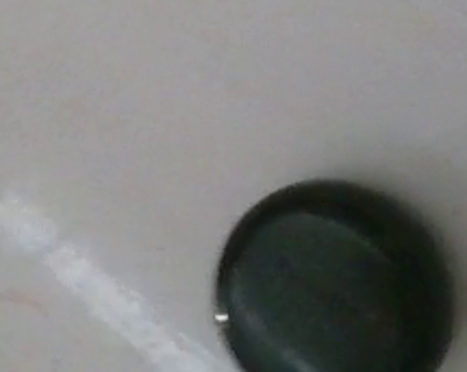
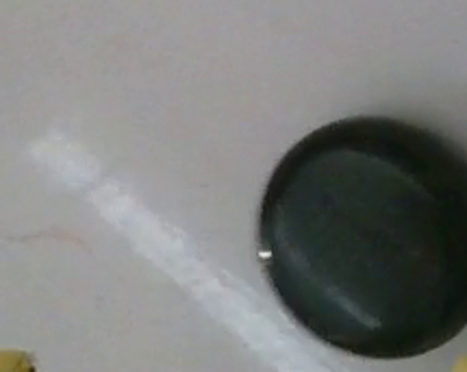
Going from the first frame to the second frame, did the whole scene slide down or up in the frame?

up

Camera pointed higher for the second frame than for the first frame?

no

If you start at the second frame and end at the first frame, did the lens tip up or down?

up

